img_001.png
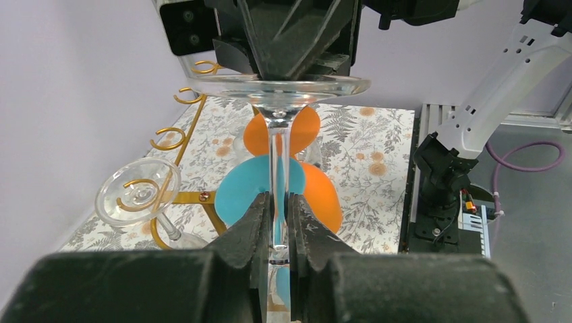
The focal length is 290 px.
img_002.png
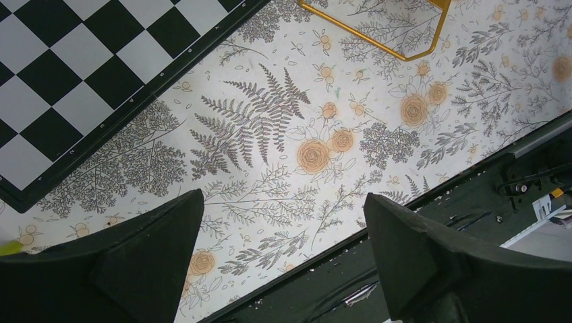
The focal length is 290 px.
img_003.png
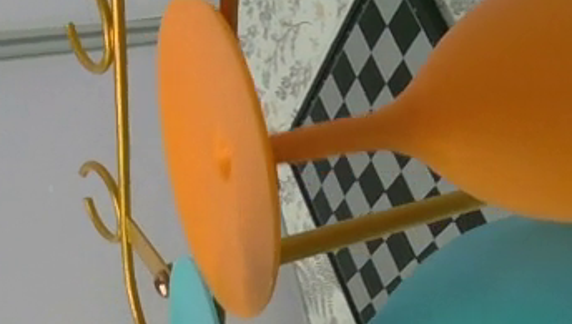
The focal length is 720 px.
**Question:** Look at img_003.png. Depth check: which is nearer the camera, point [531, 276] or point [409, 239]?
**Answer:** point [531, 276]

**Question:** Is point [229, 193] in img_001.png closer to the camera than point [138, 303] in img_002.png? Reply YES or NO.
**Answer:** NO

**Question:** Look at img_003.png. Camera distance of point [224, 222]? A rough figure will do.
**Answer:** approximately 7 in

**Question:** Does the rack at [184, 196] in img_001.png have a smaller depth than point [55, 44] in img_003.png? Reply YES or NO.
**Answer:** YES

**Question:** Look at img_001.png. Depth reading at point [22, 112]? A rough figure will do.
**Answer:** approximately 22 in

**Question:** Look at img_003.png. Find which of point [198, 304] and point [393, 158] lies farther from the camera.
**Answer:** point [393, 158]

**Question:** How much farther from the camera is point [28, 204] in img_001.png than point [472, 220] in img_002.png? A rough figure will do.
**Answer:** 8 in

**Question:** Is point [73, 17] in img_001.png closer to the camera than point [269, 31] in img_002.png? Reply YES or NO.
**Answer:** NO

